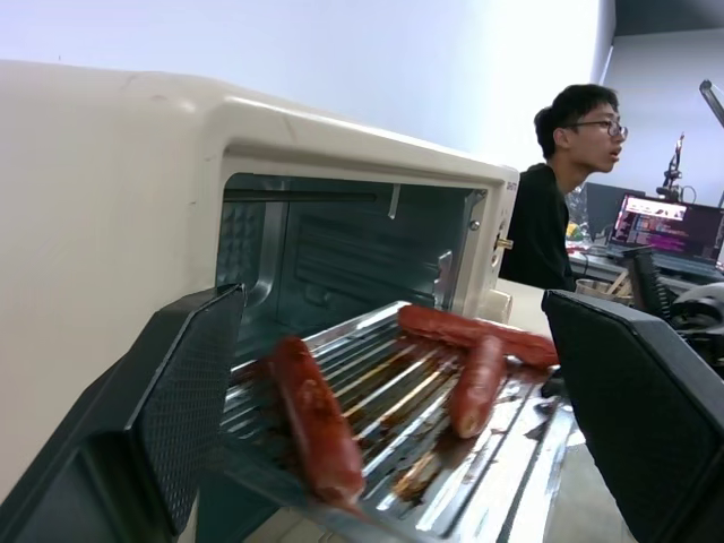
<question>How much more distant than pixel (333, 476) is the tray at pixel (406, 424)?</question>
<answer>2.5 inches.</answer>
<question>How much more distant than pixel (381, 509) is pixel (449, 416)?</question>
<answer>2.7 inches.</answer>
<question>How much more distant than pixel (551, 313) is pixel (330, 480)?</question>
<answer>2.4 inches.</answer>
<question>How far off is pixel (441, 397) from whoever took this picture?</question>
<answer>10.1 inches.</answer>
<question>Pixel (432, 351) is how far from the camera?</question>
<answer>12.6 inches.</answer>
